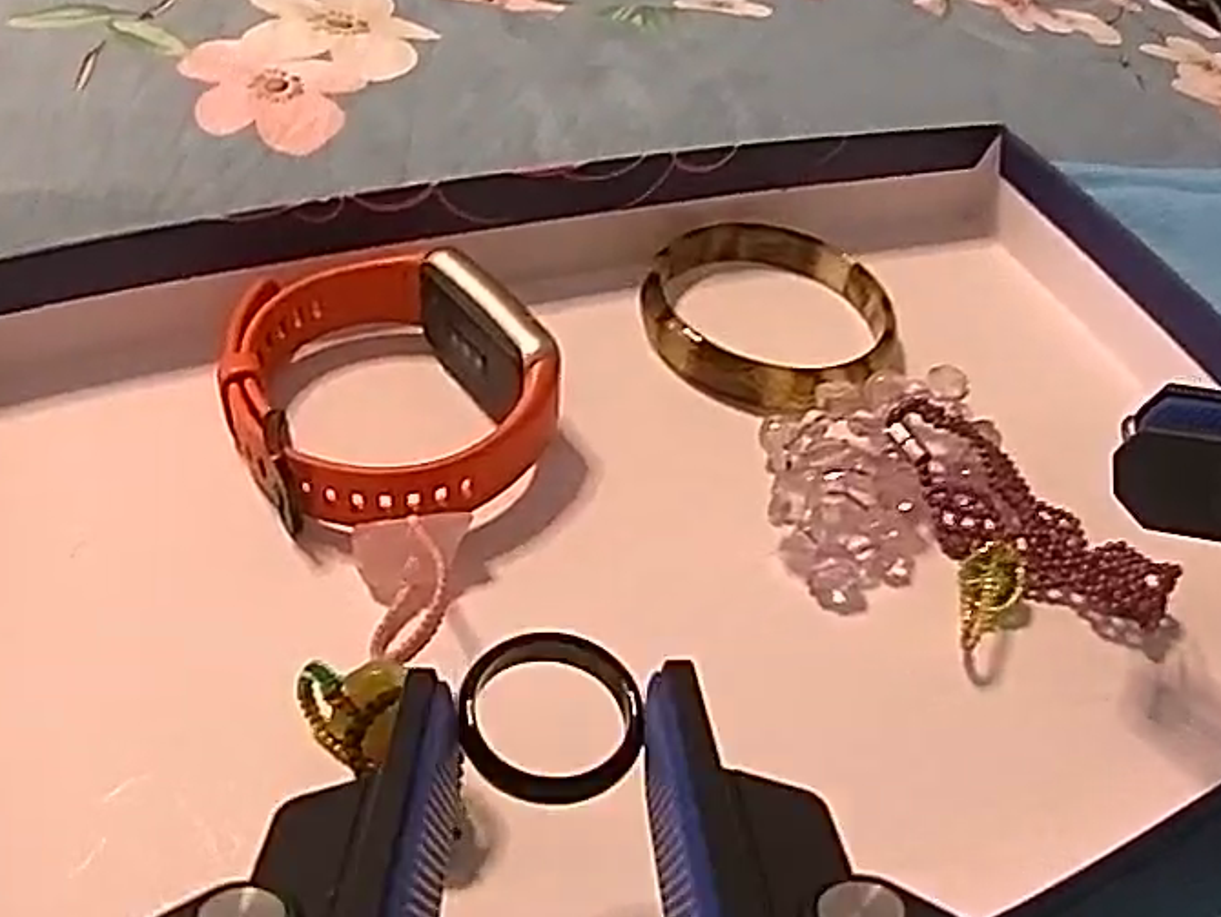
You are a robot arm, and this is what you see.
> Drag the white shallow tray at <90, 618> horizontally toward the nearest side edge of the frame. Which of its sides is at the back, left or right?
Right
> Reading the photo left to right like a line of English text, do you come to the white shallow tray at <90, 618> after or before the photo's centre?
Before
